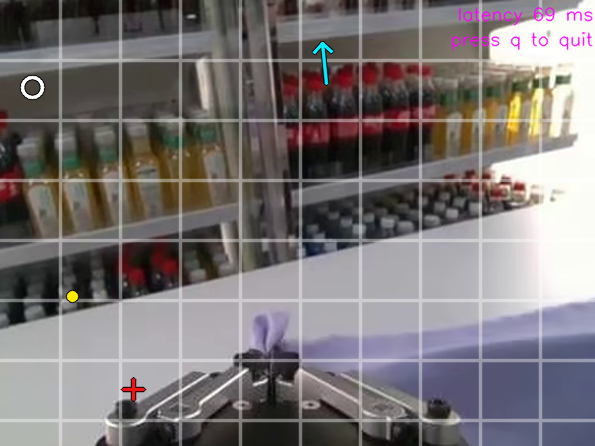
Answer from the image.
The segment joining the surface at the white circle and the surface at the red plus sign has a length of 1.06 meters.
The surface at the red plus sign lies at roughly 0.34 meters from the camera.
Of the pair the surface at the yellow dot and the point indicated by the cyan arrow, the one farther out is the point indicated by the cyan arrow.
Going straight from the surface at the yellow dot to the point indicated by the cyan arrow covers 0.98 meters.
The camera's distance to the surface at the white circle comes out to 1.12 meters.
